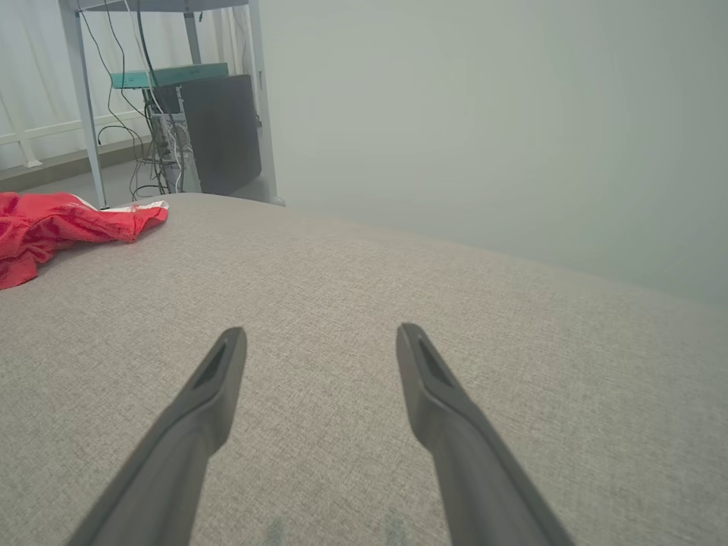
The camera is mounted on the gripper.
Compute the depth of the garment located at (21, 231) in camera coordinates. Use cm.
29
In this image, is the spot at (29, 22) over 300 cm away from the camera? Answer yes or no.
No.
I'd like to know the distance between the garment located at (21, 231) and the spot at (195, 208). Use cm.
21
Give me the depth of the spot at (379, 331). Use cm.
26
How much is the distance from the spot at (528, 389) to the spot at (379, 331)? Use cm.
9
